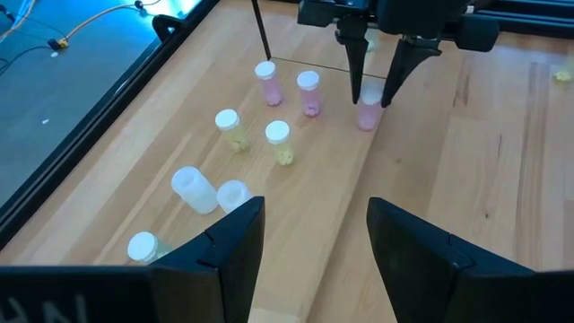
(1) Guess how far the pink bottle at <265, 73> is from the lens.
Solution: Around 36.7 cm
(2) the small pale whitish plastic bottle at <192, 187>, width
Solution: Around 3.2 cm
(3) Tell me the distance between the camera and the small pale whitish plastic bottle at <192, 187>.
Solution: Around 30.2 cm
